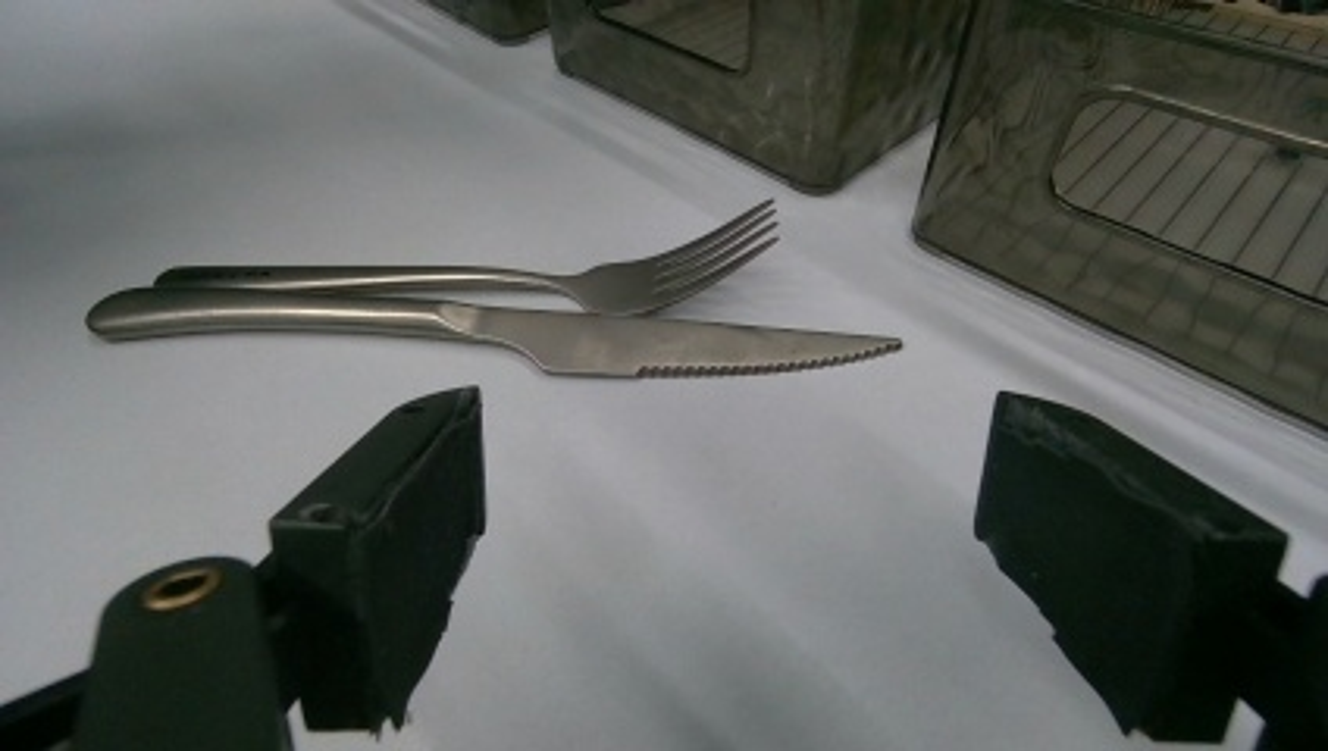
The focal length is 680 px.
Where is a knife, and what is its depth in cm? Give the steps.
Location: (574, 342)
Opposite edges: (96, 306), (842, 364)
Apparent span = sqrt((842 - 96)^2 + (364 - 306)^2) = 748 px
Physical span ≈ 21.5 cm
Depth = focal length * physical span / apparent span = 680 * 21.5 / 748 = 19.5 cm
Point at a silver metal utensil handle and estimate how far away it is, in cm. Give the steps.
Location: (158, 311)
Opposite edges: (89, 314), (436, 314)
Apparent span = 436 - 89 = 347 px
Physical span ≈ 10.3 cm
Depth = focal length * physical span / apparent span = 680 * 10.3 / 347 = 20.2 cm
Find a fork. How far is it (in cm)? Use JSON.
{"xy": [627, 289], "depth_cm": 19.8}
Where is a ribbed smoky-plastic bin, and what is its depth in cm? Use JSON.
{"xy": [1125, 183], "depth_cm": 22.8}
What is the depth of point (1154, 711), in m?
0.07
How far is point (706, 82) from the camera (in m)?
0.24
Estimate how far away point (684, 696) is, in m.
0.13
